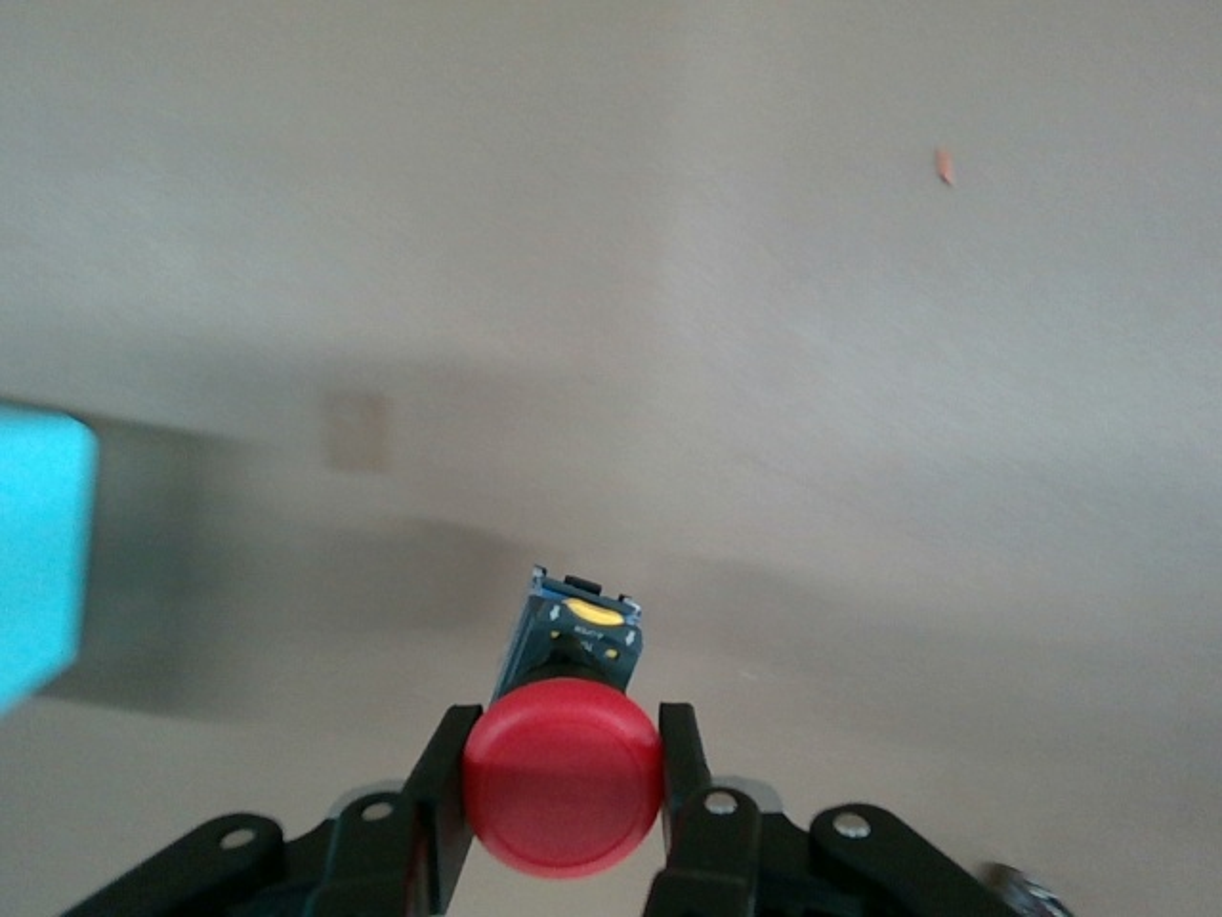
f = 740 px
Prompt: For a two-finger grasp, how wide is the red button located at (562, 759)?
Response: about 0.04 meters

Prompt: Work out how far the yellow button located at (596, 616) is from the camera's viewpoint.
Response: about 0.17 meters

